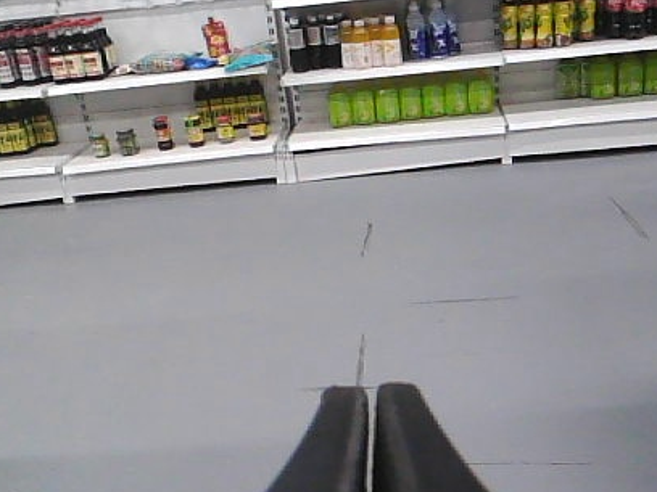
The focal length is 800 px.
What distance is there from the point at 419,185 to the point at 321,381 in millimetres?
1359

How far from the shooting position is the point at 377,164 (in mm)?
3213

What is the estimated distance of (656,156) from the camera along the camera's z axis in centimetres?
302.6

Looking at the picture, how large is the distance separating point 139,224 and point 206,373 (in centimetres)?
136.3

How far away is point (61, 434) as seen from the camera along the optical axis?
6.205 feet

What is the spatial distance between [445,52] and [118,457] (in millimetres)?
2071

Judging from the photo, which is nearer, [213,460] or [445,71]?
[213,460]

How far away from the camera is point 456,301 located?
2132 mm

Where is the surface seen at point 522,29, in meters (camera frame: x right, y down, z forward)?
(0.760, -0.851, 3.098)

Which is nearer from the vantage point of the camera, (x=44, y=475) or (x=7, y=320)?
(x=44, y=475)

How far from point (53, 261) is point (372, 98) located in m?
1.392

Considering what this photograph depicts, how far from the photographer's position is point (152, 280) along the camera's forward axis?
2644mm

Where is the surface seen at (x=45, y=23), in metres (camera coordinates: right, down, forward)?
(-1.180, -0.935, 3.416)

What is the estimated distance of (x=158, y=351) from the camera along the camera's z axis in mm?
2190

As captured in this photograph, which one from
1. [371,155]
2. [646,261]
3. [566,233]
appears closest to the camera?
[646,261]

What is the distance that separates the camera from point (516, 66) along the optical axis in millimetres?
3354

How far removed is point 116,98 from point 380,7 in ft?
4.028

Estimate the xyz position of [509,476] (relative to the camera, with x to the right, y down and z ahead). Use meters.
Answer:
(0.335, 0.429, 1.466)

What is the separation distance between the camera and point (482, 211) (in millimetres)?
2721

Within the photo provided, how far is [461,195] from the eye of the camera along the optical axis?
289.3cm

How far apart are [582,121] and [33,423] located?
2.220 meters

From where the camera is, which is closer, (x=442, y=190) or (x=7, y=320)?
(x=7, y=320)

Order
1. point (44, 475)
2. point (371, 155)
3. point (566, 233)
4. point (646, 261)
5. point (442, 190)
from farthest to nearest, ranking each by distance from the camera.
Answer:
point (371, 155)
point (442, 190)
point (566, 233)
point (646, 261)
point (44, 475)
